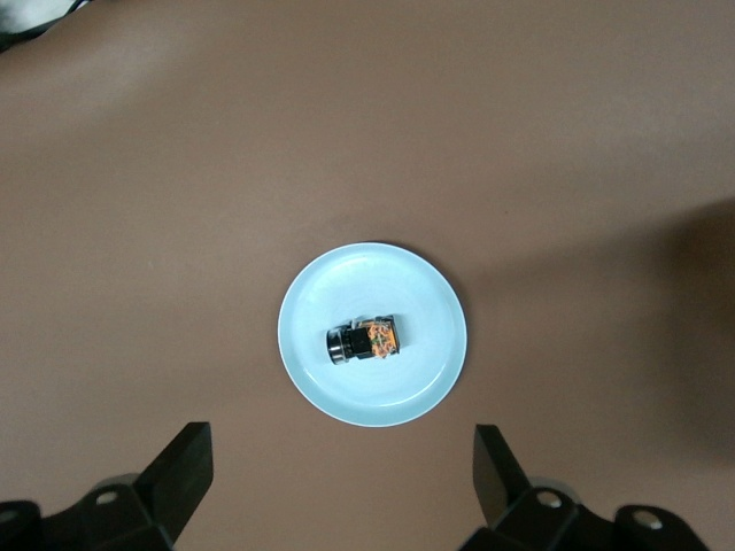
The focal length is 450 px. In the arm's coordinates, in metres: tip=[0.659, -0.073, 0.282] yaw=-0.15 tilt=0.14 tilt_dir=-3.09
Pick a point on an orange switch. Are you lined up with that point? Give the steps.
Orange switch: at (364, 341)
Spot straight below the gripper: (398, 310)
Error right in the picture ≈ -0.031 m
Error up in the picture ≈ -0.025 m
Picture right, in the arm's axes = (cos(yaw), sin(yaw)) = (cos(-0.15), sin(-0.15)) = (0.989, -0.149)
Picture up, in the arm's axes = (-sin(yaw), cos(yaw)) = (0.149, 0.989)
Move = error right × picture right + error up × picture up = -0.031 × (0.989, -0.149) + (-0.025) × (0.149, 0.989) = (-0.034, -0.020) m
Target = tip + move = (0.659, -0.073) + (-0.034, -0.020) = (0.625, -0.093) m
Length of the move = √((-0.034)² + (-0.020)²) = 0.039 m
Lined up (within 0.02 m)? 0.039 ≥ 0.02, so no
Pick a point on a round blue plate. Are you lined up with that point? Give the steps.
Round blue plate: at (414, 378)
Spot straight below the gripper: (398, 310)
Error right in the picture ≈ 0.014 m
Error up in the picture ≈ -0.071 m
Picture right, in the arm's axes = (cos(yaw), sin(yaw)) = (cos(-0.15), sin(-0.15)) = (0.989, -0.149)
Picture up, in the arm's axes = (-sin(yaw), cos(yaw)) = (0.149, 0.989)
Move = error right × picture right + error up × picture up = 0.014 × (0.989, -0.149) + (-0.071) × (0.149, 0.989) = (0.003, -0.072) m
Target = tip + move = (0.659, -0.073) + (0.003, -0.072) = (0.662, -0.145) m
Length of the move = √(0.003² + (-0.072)²) = 0.072 m
Lined up (within 0.02 m)? 0.072 ≥ 0.02, so no
